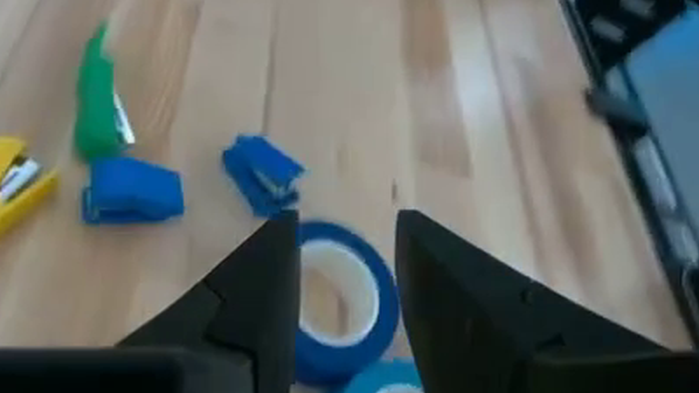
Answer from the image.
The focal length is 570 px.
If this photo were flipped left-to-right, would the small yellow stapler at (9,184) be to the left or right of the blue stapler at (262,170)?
Right
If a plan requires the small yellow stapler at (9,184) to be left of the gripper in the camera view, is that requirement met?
Yes
